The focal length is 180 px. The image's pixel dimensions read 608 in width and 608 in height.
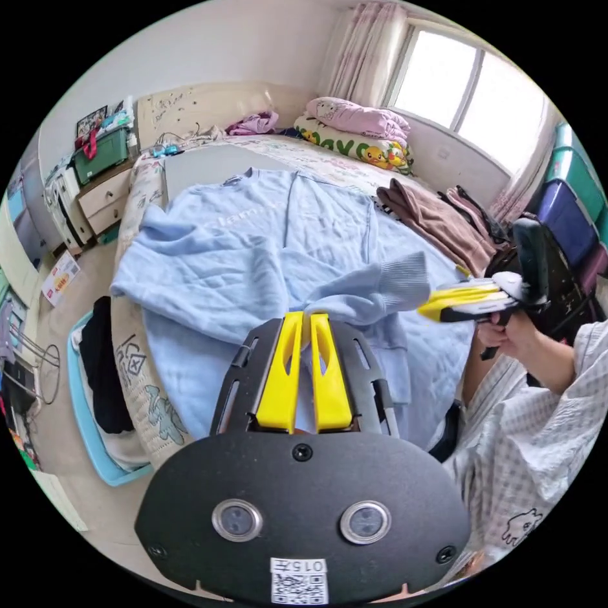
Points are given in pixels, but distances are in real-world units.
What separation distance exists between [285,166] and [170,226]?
570 millimetres

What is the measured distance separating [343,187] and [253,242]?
1.300 feet

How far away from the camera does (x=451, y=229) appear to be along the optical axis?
17.20 inches

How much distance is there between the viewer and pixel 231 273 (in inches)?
10.15

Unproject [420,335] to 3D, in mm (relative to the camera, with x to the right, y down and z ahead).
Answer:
(177, 47, 240)

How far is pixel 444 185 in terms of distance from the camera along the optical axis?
1.134 m

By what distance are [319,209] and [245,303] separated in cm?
30.4

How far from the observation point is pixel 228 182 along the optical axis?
443mm

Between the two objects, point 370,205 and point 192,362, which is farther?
point 370,205

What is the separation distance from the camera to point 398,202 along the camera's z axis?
1.543ft

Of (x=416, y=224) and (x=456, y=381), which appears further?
(x=416, y=224)

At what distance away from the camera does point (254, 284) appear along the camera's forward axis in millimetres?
251

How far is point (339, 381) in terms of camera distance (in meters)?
0.073

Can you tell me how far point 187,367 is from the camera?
173 mm

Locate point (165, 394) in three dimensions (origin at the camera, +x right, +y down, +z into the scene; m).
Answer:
(-0.163, 0.104, 0.159)

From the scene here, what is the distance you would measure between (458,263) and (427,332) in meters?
0.323

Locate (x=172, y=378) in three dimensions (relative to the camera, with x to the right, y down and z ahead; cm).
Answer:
(-15.0, 8.3, 16.3)

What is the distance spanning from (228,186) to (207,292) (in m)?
0.385

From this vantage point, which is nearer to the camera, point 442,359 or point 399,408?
point 399,408

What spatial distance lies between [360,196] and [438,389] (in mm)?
535

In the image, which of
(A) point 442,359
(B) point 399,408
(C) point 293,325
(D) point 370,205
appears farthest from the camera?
(D) point 370,205

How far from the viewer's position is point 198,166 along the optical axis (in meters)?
0.588

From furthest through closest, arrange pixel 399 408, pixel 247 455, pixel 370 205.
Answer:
1. pixel 370 205
2. pixel 399 408
3. pixel 247 455
